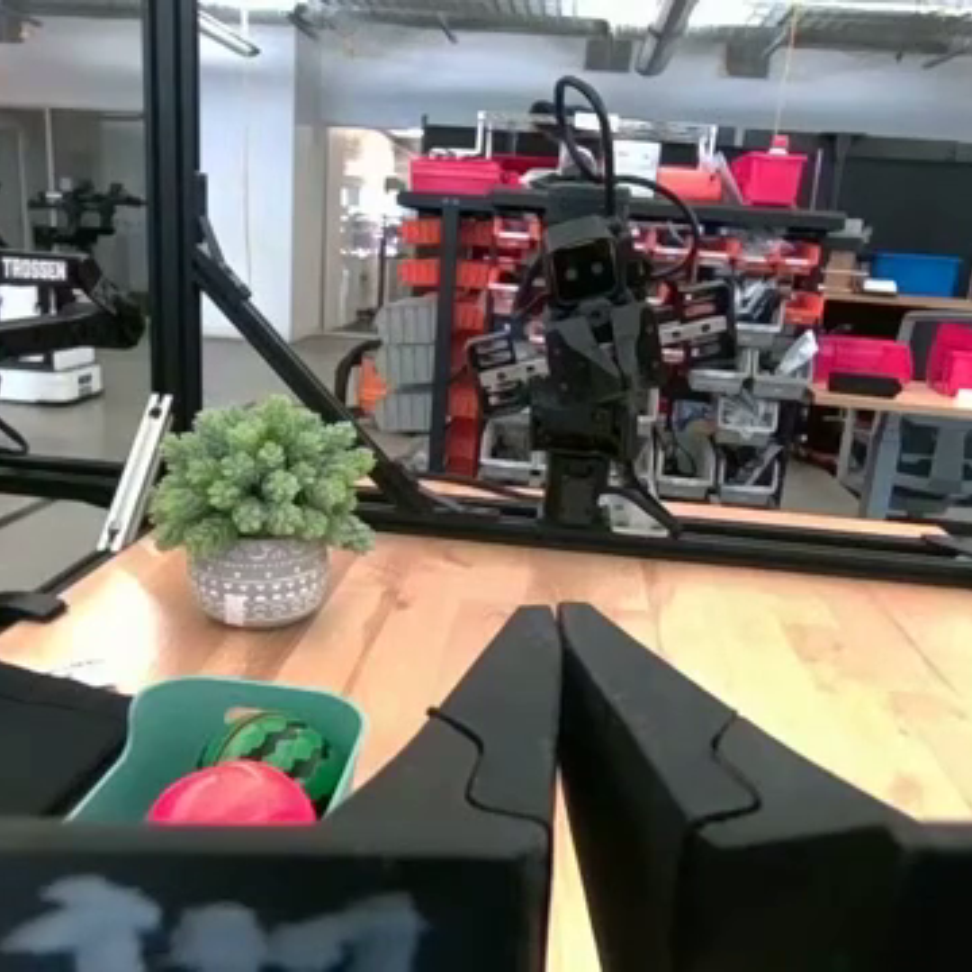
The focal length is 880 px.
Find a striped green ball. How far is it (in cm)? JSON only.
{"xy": [265, 738], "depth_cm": 35.0}
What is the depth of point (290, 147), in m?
4.591
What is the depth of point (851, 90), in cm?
421.6
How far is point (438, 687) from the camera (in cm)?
50.9
